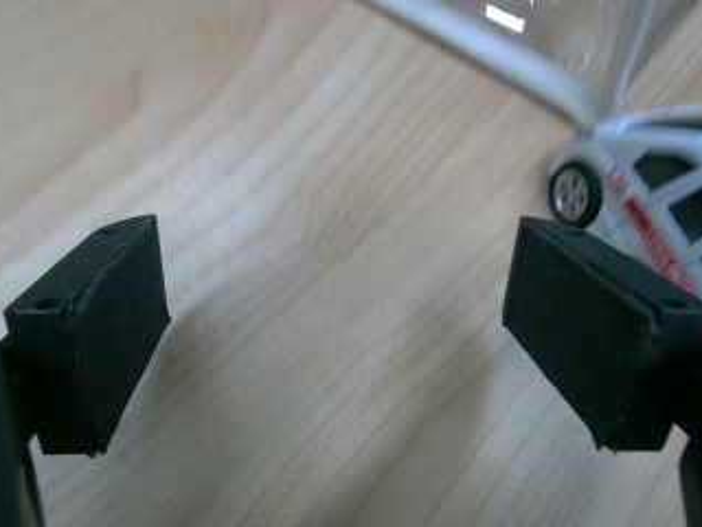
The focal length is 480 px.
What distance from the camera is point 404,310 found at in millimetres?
116

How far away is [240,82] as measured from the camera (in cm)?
13.8

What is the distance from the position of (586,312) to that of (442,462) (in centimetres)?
4.5

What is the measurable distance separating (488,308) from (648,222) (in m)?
0.039

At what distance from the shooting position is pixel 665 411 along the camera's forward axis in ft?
0.245

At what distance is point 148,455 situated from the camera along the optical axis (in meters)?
0.094

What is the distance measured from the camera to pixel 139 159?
0.123 meters

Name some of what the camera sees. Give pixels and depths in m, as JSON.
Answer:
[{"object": "car", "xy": [689, 209], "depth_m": 0.104}]

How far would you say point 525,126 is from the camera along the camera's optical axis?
145mm

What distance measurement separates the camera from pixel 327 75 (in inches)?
5.65

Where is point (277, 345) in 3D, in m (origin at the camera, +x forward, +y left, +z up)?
(0.108, 0.017, -0.019)

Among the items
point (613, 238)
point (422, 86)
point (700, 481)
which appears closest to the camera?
point (700, 481)

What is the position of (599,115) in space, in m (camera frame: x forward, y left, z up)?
(0.152, -0.075, 0.045)

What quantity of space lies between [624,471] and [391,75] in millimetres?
119

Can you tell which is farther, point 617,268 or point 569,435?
point 569,435

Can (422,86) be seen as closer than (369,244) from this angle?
No

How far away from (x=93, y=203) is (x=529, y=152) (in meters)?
0.121

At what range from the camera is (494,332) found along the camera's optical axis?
0.117m
